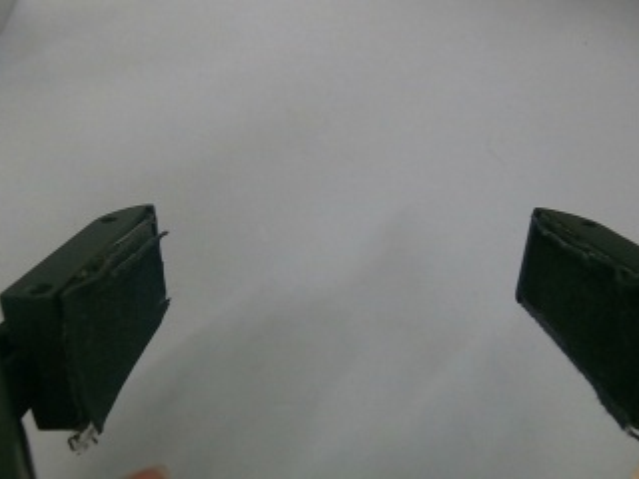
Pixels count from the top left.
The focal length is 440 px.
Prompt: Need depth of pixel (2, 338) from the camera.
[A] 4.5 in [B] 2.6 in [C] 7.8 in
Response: B

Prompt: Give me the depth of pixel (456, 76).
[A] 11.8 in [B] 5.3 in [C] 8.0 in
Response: C

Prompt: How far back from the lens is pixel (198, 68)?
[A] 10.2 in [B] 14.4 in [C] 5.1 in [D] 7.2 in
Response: D

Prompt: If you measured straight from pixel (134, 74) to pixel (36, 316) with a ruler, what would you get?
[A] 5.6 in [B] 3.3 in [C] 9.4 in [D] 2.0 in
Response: A

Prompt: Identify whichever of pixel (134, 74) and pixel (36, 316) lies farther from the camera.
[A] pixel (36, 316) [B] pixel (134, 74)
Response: B

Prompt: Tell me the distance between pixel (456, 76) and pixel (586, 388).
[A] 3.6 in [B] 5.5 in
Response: B

